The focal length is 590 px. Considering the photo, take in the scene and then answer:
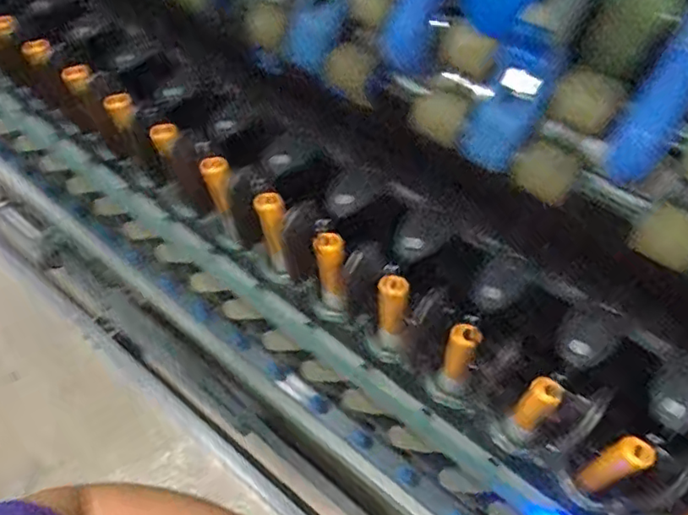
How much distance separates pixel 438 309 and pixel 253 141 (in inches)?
8.65

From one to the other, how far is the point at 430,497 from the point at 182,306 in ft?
1.470

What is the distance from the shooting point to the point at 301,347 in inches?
29.48

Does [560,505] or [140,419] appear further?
[140,419]

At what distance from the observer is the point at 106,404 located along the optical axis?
1428 millimetres

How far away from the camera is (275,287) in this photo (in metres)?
0.617

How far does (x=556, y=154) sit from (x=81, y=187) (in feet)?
2.525

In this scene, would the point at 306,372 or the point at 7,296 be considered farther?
the point at 7,296

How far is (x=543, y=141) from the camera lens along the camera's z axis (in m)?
0.331

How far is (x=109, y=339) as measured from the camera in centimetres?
138.4

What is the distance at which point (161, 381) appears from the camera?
1376mm

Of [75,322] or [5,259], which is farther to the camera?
[5,259]

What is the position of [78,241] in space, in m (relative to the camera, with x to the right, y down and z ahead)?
(-0.497, -0.031, 1.105)

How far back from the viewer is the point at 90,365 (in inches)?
55.62

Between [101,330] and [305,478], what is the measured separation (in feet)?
1.967

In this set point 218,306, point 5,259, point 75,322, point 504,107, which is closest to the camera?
point 504,107

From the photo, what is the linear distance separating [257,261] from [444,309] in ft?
0.707

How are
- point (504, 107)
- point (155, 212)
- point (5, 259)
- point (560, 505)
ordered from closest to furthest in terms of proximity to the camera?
point (504, 107) < point (560, 505) < point (155, 212) < point (5, 259)

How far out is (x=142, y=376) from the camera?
139.3 centimetres

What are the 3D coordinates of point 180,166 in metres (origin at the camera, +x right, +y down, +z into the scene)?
(-0.176, -0.098, 0.635)

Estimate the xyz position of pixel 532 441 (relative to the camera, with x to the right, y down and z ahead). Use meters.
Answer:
(0.163, 0.159, 0.513)

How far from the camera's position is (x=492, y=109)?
332 millimetres

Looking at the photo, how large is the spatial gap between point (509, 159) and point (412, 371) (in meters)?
0.272
